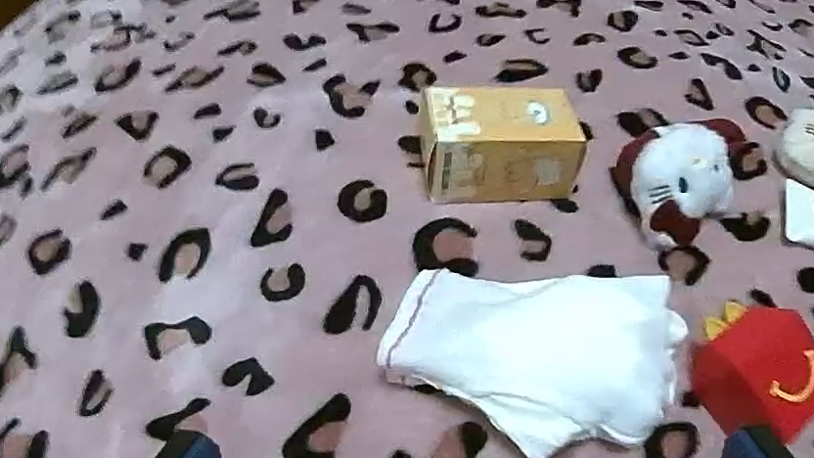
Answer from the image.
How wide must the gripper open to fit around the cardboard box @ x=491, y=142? about 85 mm
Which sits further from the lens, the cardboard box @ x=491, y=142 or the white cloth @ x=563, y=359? the cardboard box
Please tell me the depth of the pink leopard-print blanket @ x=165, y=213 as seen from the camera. about 310 mm
